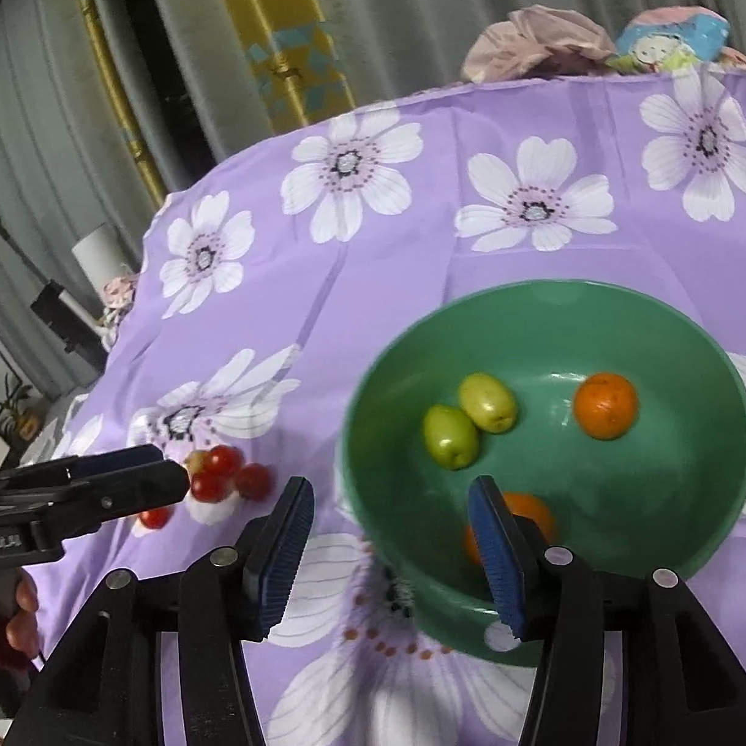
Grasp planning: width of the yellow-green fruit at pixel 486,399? 1.2 in
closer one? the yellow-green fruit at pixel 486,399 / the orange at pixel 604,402 the orange
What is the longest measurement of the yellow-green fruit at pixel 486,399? 1.8 in
